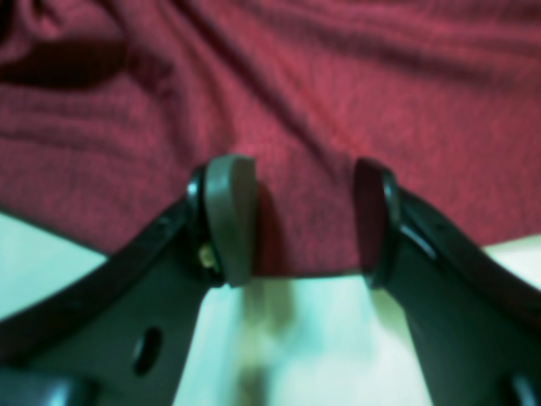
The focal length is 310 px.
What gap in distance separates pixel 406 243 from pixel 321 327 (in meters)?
0.055

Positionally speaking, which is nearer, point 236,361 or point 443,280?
point 443,280

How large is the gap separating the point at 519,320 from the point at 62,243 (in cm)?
15.0

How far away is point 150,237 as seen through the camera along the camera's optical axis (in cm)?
7.9

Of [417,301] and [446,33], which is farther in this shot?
[446,33]

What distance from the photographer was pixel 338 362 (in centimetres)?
11.1

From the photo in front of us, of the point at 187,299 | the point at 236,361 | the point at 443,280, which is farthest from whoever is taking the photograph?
the point at 236,361

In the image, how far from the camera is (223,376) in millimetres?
117

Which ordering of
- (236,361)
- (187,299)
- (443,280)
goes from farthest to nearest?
(236,361) > (187,299) > (443,280)

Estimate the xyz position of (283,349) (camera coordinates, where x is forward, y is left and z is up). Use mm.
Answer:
(115, -5, -55)

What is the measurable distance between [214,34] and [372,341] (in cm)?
14.1

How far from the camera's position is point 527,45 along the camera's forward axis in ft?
0.368

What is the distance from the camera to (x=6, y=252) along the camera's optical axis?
14.2 centimetres

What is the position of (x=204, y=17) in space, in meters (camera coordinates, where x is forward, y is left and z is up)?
(0.138, 0.028, 0.081)

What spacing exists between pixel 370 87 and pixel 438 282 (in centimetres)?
9.0

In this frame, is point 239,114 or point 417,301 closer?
point 417,301

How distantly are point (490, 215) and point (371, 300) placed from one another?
56 mm

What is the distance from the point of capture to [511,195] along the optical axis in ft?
0.355

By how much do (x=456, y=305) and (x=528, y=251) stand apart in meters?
0.072

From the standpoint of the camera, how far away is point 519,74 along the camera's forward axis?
4.44 inches

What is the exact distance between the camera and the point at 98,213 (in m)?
0.127

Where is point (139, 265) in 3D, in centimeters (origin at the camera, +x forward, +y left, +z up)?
(6.9, 2.8, -1.3)

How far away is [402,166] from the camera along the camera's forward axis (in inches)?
4.69
